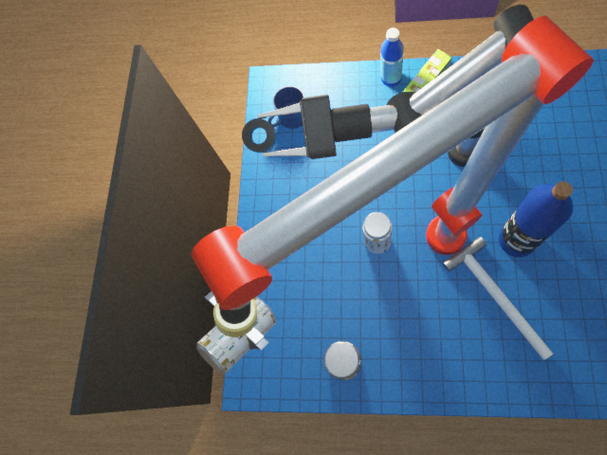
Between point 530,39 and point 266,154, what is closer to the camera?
point 530,39

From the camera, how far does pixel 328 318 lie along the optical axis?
1141 millimetres

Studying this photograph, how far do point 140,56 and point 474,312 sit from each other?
3.628 ft

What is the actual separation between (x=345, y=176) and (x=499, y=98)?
20.3 centimetres

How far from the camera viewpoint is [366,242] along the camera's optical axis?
1120 millimetres

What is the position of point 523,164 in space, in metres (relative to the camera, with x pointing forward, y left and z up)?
(1.187, -0.555, 0.159)

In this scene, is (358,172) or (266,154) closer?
(358,172)

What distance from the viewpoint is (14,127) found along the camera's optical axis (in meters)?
2.40

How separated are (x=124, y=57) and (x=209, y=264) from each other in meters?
2.21

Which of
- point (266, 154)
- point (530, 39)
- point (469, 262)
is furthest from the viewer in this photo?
point (469, 262)

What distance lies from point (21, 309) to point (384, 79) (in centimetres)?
177.3

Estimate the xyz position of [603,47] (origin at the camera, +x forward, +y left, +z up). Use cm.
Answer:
(206.6, -133.2, 79.8)

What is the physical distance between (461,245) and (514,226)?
0.14 meters

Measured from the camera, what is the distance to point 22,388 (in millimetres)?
1979

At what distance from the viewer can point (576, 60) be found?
53.2cm

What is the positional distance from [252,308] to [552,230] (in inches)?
24.22

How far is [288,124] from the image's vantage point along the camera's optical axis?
1.30m

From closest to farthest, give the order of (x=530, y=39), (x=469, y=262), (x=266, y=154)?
1. (x=530, y=39)
2. (x=266, y=154)
3. (x=469, y=262)

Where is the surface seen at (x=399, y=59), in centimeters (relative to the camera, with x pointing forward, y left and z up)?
(121.4, -24.6, 42.8)

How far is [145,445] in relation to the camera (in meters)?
1.83

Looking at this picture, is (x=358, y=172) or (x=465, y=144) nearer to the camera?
(x=358, y=172)

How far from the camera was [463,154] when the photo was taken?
1.18 metres

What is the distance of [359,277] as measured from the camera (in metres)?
1.16
